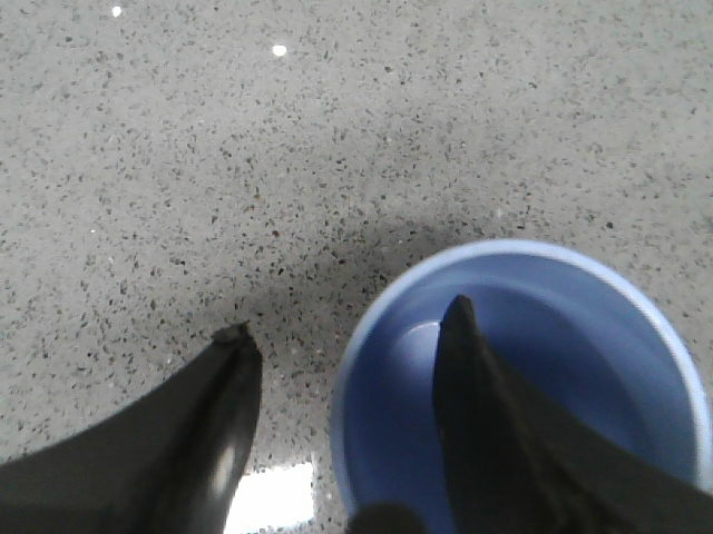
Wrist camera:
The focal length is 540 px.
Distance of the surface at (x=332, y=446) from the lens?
roughly 0.112 metres

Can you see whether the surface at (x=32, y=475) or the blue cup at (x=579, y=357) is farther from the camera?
the blue cup at (x=579, y=357)

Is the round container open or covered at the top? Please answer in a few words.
Open at the top.

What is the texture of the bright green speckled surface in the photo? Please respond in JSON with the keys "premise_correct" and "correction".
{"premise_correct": false, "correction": "The speckled surface is grey, not bright green."}

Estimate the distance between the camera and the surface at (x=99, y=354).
roughly 0.220 metres

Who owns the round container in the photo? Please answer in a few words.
The photo cannot show its owner.

